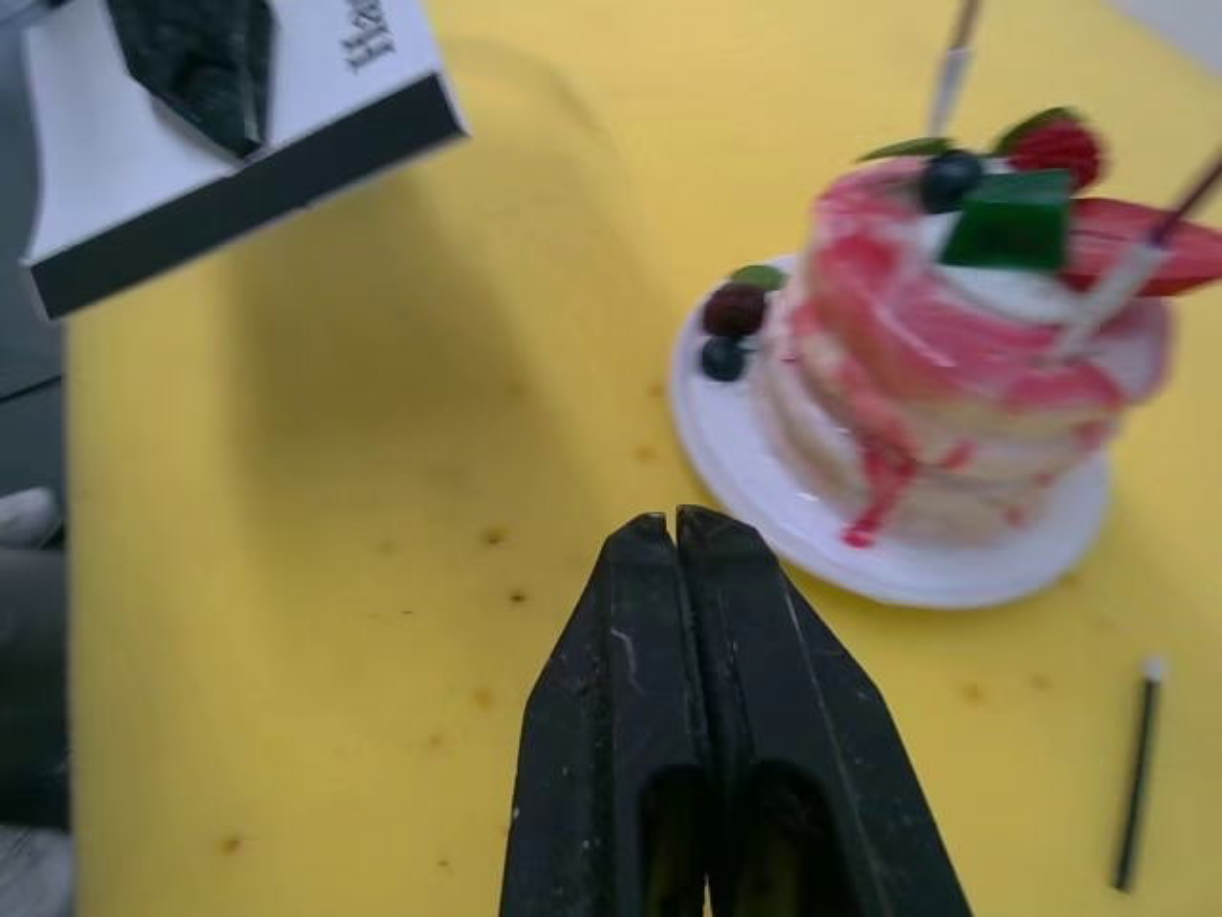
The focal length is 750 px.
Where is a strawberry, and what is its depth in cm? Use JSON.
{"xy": [1054, 138], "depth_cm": 15.5}
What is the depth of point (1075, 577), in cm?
19.9
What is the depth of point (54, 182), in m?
0.144
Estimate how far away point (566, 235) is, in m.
0.255
